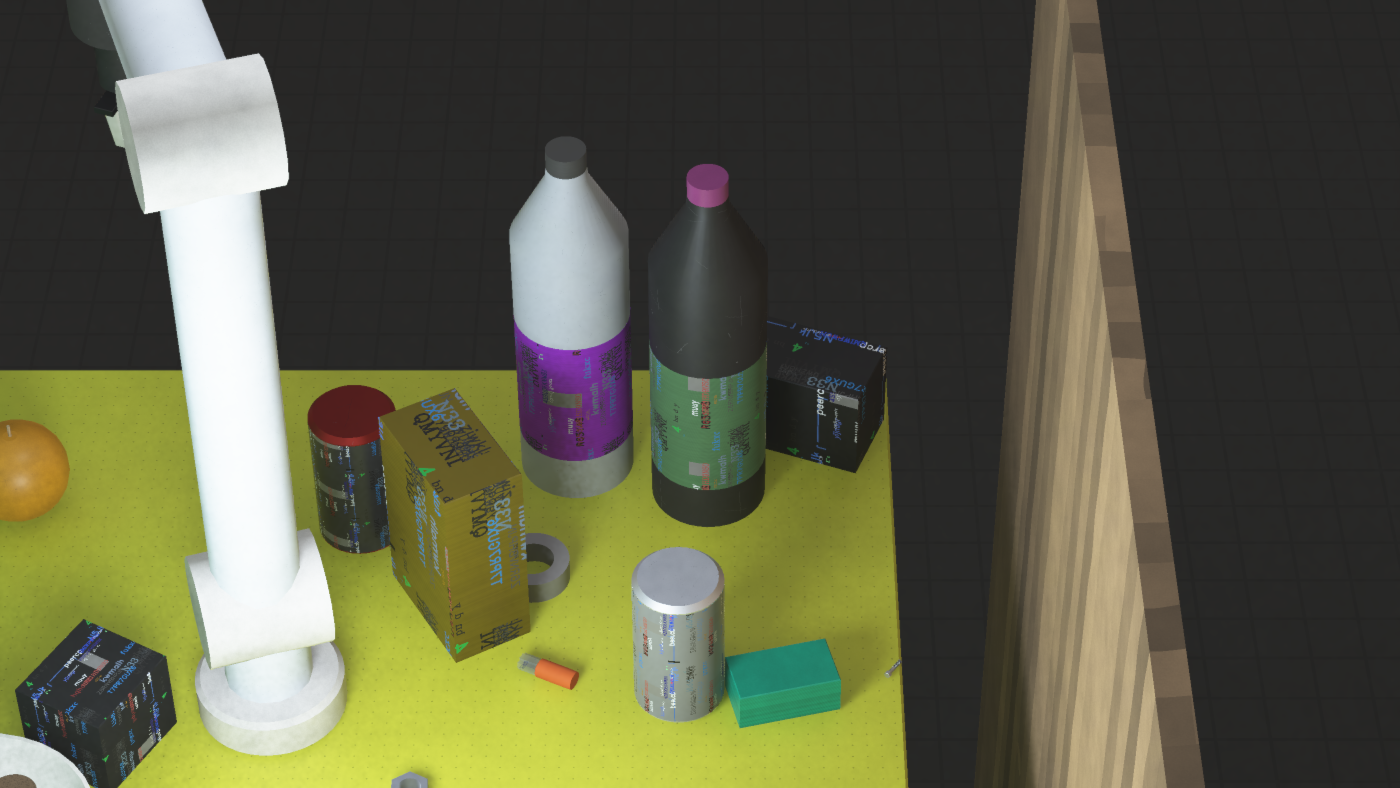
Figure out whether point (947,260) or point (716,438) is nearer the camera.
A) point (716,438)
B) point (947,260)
A
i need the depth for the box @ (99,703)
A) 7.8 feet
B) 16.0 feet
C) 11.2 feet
A
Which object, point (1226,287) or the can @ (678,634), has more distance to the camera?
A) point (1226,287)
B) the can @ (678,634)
A
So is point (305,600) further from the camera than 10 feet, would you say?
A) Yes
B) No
B
